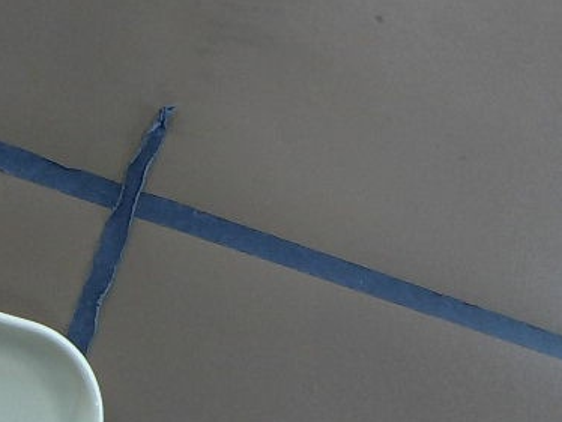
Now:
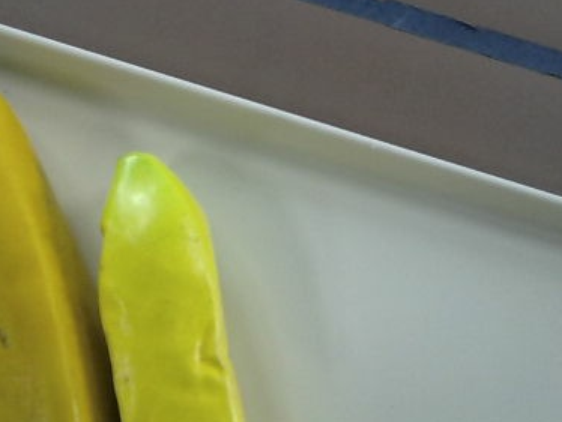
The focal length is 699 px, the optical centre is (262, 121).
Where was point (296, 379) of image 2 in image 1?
out of view
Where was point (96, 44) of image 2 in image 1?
out of view
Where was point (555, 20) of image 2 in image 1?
out of view
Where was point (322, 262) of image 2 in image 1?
out of view
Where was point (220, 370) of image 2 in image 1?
out of view
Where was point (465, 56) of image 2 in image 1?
out of view
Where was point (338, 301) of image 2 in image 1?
out of view
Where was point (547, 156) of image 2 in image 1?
out of view
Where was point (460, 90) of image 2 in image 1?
out of view
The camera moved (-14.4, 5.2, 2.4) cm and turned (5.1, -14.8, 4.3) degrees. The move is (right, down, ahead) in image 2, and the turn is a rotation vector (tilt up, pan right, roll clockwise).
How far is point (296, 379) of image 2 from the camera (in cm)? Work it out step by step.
In image 1: out of view, so can't triangulate
Depth by eye ≈ 19.8 cm
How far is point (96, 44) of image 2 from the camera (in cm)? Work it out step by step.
In image 1: out of view, so can't triangulate
Depth by eye ≈ 22.2 cm
